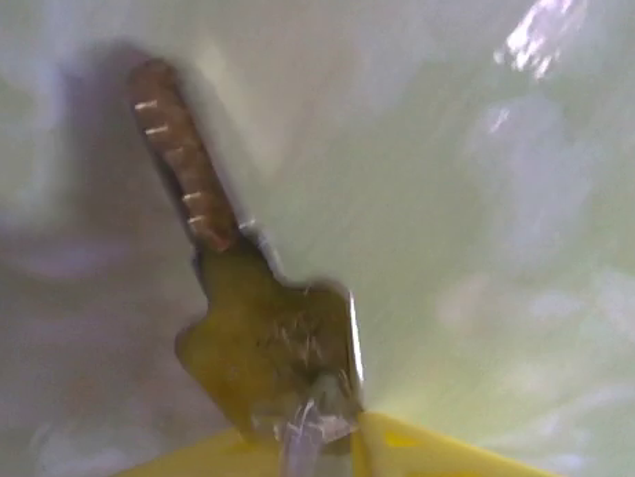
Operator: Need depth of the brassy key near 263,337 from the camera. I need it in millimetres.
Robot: 78 mm
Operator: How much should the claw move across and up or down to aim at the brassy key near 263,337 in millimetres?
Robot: 8 mm to the left; 25 mm up
